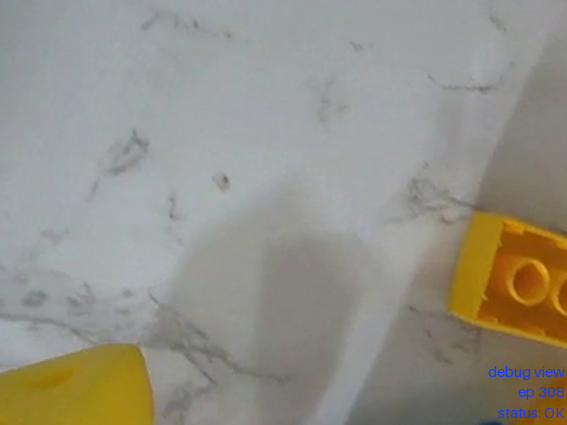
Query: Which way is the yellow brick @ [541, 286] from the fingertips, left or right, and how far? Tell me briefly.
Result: Approximately 44 mm right.
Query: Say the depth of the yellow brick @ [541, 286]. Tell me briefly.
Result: Close to 200 mm.
